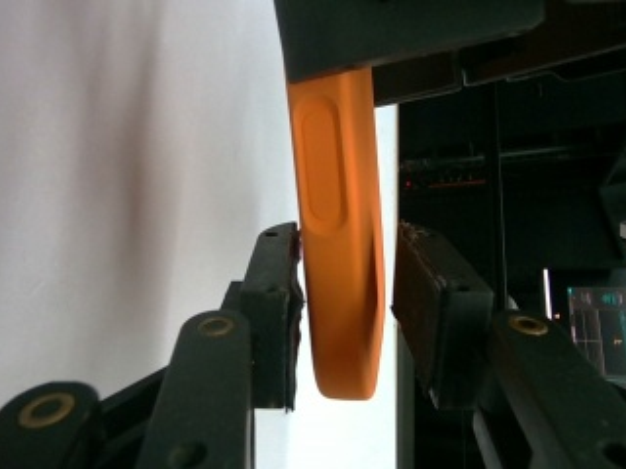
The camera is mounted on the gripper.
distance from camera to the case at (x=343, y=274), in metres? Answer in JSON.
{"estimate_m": 0.082}

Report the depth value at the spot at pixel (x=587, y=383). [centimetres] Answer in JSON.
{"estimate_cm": 5.8}

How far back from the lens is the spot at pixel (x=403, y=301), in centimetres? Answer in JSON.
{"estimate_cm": 9.4}

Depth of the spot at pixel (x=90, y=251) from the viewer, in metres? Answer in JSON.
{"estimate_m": 0.127}

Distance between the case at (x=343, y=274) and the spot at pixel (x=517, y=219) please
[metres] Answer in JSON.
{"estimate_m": 1.953}

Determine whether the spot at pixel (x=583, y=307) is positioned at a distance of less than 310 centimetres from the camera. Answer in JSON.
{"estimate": true}

